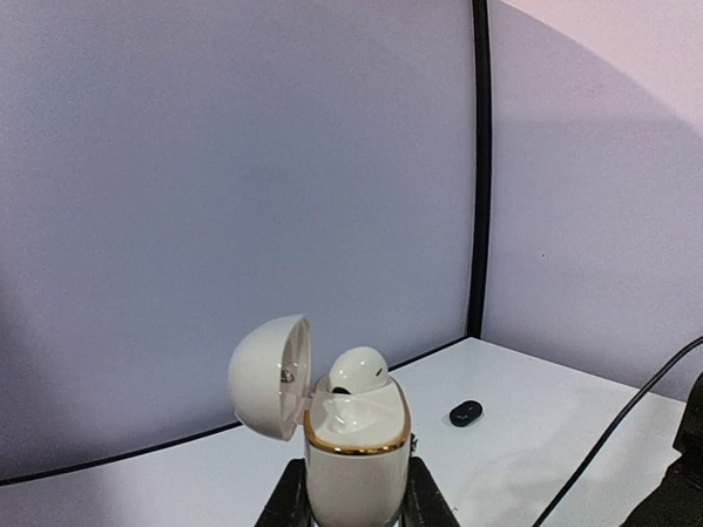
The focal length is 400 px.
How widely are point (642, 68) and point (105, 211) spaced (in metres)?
0.99

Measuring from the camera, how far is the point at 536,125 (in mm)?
834

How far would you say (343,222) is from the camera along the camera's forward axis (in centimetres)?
72.0

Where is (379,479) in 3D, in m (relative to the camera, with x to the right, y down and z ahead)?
(0.006, 0.045, 0.076)

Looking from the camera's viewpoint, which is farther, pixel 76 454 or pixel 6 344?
pixel 76 454

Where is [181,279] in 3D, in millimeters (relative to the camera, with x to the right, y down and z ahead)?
(-246, 24, 549)

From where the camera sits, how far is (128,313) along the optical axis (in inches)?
19.88

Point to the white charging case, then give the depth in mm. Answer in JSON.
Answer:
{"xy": [355, 454], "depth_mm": 75}

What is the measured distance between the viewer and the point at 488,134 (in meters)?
0.93

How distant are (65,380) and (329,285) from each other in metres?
0.47

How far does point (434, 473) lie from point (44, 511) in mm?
536

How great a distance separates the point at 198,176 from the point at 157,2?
0.870 ft

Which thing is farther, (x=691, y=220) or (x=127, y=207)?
(x=691, y=220)

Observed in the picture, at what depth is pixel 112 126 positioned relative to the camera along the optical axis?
445mm

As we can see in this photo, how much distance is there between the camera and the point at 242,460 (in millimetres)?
523

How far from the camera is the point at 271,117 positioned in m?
0.59

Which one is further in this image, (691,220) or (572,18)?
(572,18)

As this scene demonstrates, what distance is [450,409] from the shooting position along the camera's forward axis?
66.5 centimetres
